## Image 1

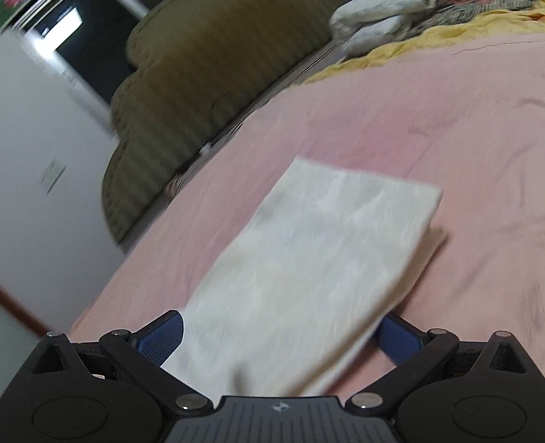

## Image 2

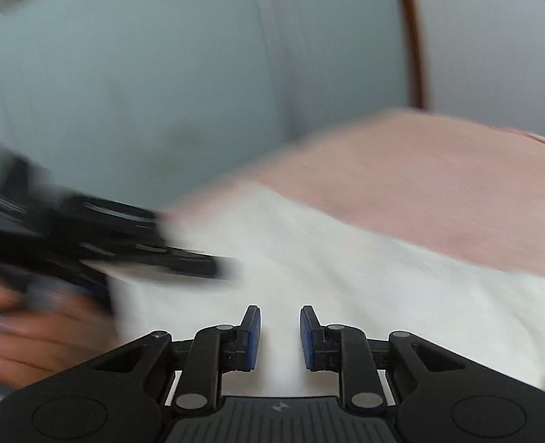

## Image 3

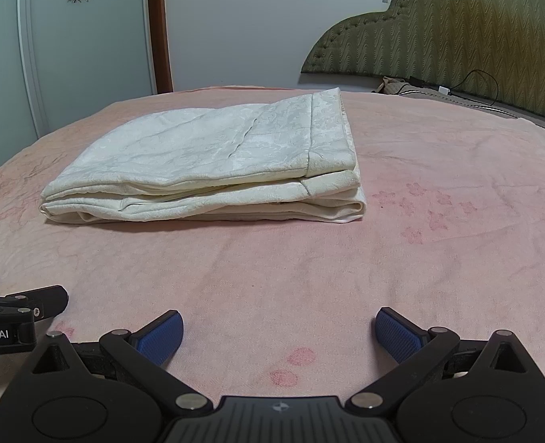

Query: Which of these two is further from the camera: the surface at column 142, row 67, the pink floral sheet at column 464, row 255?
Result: the surface at column 142, row 67
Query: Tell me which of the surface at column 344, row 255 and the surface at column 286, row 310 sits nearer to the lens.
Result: the surface at column 286, row 310
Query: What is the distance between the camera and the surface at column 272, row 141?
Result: 28.4 centimeters
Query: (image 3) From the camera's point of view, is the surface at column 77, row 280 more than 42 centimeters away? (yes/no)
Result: no
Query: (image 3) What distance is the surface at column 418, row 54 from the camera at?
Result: 112.0 centimeters
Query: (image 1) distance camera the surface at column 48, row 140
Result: 117.5 centimeters
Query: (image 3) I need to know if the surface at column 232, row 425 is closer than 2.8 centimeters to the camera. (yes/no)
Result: no
